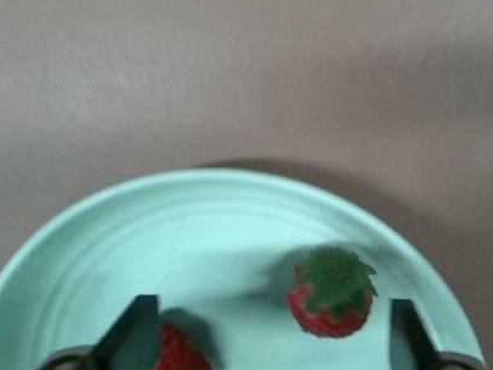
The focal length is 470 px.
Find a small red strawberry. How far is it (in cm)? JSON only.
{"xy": [331, 294], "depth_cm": 16.4}
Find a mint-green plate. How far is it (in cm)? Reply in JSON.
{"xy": [211, 239], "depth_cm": 18.6}
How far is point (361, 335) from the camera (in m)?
0.188
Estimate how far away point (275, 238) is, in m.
0.184
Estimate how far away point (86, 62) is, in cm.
18.5
